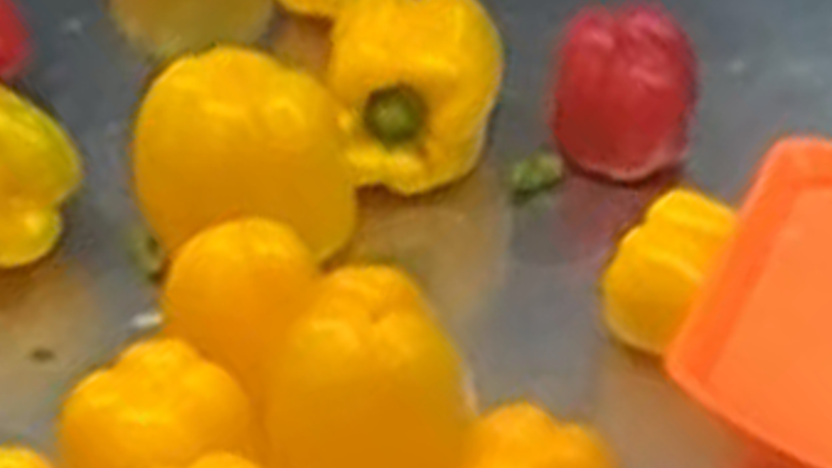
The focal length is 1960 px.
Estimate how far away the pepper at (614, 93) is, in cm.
109.8
